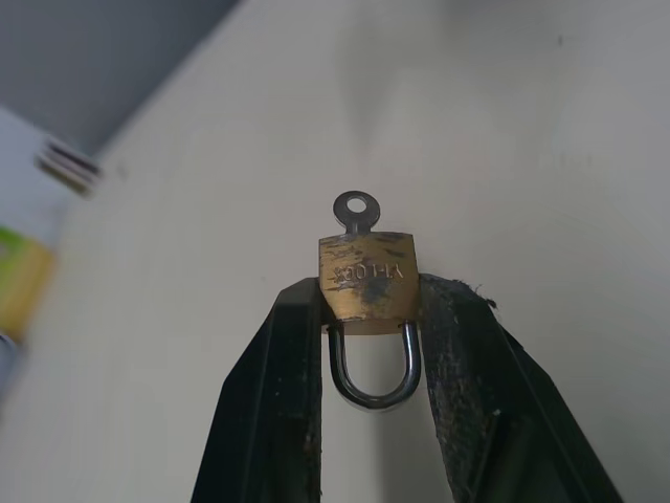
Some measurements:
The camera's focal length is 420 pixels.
Judging from the image, how far is the spot at pixel (x=94, y=188) from the padlock at (x=365, y=277)? Round it.
25 inches
Give me the depth of the padlock at (x=365, y=277). Round it.
4 inches
distance the spot at pixel (x=429, y=375) and the spot at pixel (x=466, y=366)
Round it.
1 inch
